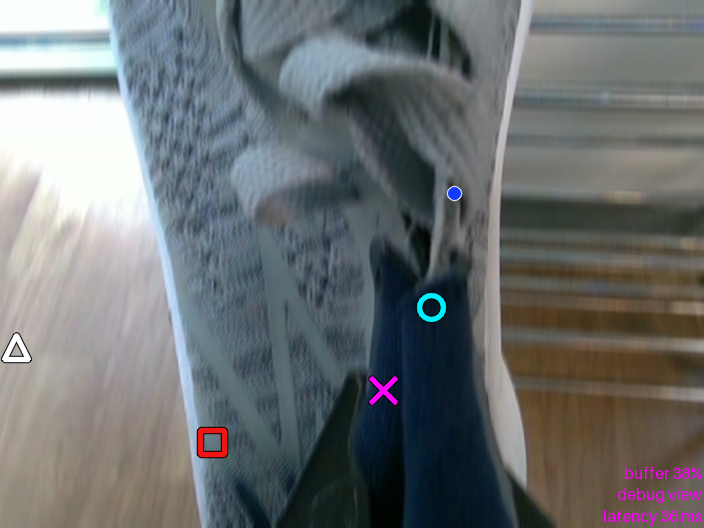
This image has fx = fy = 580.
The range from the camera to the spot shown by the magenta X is 7.0 cm.
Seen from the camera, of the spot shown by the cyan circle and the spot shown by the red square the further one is the spot shown by the red square.
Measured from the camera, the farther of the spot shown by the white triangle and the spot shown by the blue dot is the spot shown by the white triangle.
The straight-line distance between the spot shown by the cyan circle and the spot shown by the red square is 6.7 cm.
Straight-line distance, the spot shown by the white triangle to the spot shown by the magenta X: 75.6 cm.
